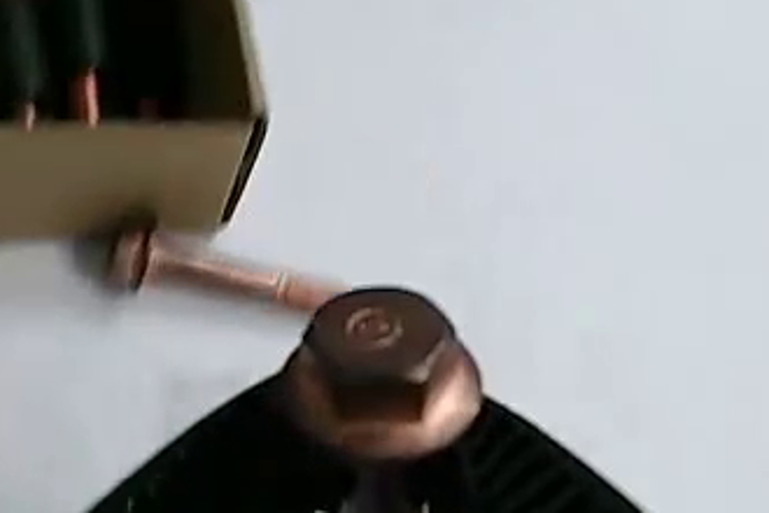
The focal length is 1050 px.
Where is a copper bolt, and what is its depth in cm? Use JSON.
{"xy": [143, 253], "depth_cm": 28.5}
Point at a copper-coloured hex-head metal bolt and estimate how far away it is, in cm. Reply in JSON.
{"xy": [383, 378], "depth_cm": 11.5}
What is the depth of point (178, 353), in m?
0.286
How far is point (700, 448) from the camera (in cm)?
33.3
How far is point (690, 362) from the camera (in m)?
0.351
